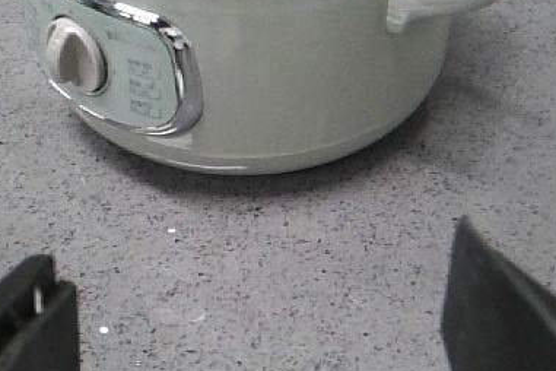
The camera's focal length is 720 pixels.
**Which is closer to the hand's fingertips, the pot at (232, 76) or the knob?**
The pot is nearer.

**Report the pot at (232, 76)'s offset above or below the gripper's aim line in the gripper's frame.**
Move the gripper 3.4 cm down.

